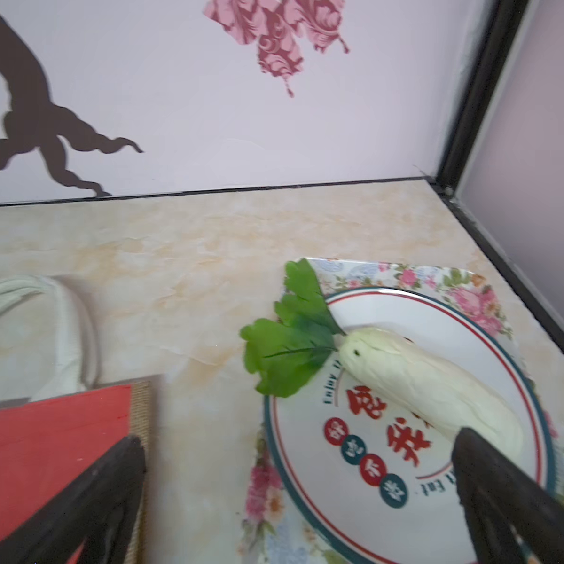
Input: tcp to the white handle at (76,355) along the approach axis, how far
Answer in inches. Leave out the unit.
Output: 6.2
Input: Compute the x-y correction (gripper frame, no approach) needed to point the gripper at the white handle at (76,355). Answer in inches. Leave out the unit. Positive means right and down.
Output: [-7.9, 4.0]
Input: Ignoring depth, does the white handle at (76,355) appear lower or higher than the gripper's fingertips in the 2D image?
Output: higher
